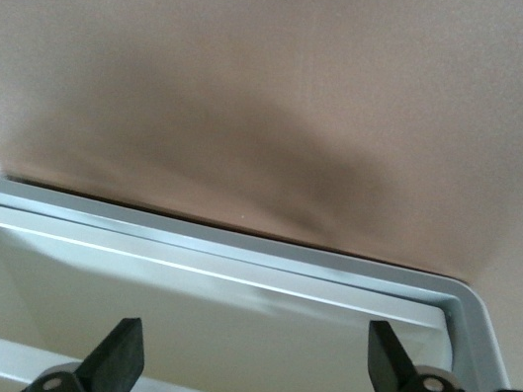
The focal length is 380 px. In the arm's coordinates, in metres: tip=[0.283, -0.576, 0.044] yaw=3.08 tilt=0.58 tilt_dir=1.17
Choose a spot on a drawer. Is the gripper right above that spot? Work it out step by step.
Drawer: pixel (258, 272)
Going straight down, the gripper lands at: (255, 341)
Gap right in the picture ≈ -0.007 m
Gap up in the picture ≈ 0.004 m
Picture right, in the arm's axes = (cos(yaw), sin(yaw)) = (cos(3.08), sin(3.08)) = (-0.998, 0.062)
Picture up, in the arm's axes = (-sin(yaw), cos(yaw)) = (-0.062, -0.998)
Move = gap right * picture right + gap up * picture up = -0.007 * (-0.998, 0.062) + 0.004 * (-0.062, -0.998) = (0.007, -0.004) m
Goal = tip + move = (0.283, -0.576) + (0.007, -0.004) = (0.290, -0.580) m
Length of the move = sqrt(0.007^2 + (-0.004)^2) = 0.008 m
Lined up (within 0.02 m)? 0.008 < 0.02, so yes
